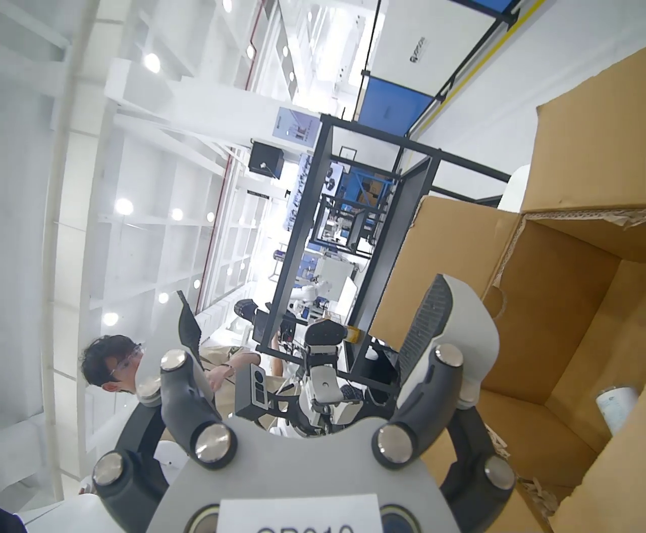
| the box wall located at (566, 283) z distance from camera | 27.7cm |
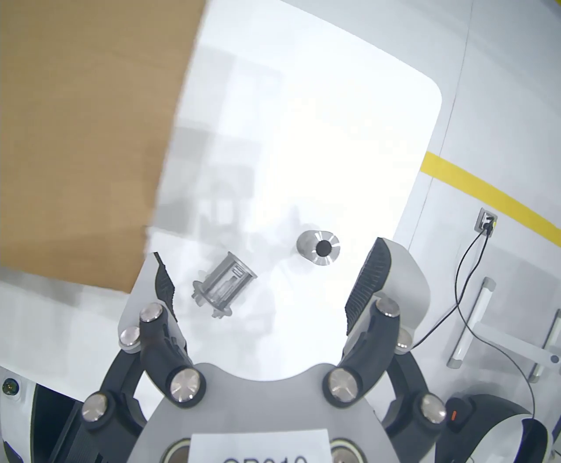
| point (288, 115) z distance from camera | 26.6cm |
